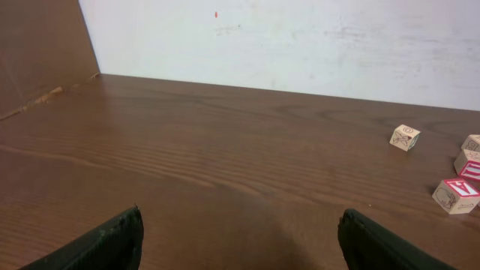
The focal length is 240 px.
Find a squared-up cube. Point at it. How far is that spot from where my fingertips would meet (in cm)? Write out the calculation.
Where the fingertips would meet: pixel (239, 221), depth ≈ 9.5 cm
Squared-up cube: pixel (455, 195), depth ≈ 28.4 cm
Ahead = object depth − fingertip depth = 28.4 − 9.5 = 18.9 cm
Right of the fingertips ≈ 25.3 cm
Down from the fingertips ≈ 3.7 cm
Total distance = √(ahead² + right² + down²) = √(18.9² + 25.3² + 3.7²) = 31.8 cm
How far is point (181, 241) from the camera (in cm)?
25.8
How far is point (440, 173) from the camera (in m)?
0.355
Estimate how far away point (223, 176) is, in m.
0.344
